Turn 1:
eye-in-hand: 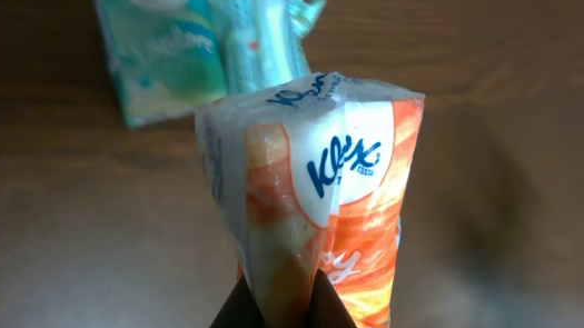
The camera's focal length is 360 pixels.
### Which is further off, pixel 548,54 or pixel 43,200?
Pixel 548,54

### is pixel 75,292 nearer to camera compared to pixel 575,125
Yes

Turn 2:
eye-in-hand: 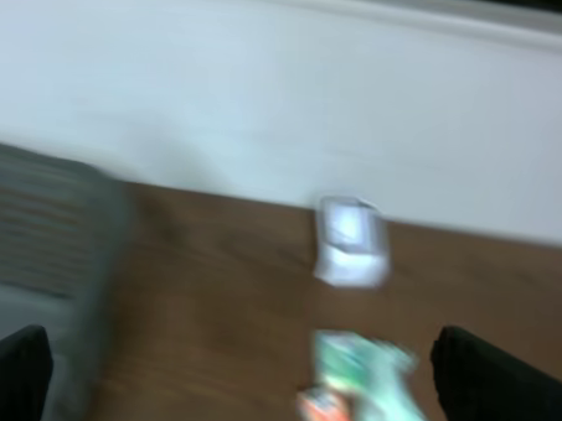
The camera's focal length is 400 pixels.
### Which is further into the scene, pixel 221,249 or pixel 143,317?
Pixel 221,249

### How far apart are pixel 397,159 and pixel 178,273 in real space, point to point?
39.4 cm

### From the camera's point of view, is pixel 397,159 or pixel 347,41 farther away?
Pixel 397,159

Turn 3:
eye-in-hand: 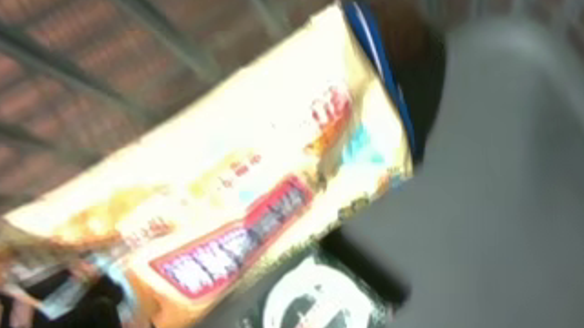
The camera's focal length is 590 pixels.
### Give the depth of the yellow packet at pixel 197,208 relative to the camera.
29.5 cm

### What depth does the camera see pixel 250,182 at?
29.3 cm

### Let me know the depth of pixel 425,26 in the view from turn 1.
34.8 cm

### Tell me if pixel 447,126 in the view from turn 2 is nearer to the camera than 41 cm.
No

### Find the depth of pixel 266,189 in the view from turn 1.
7.2 cm

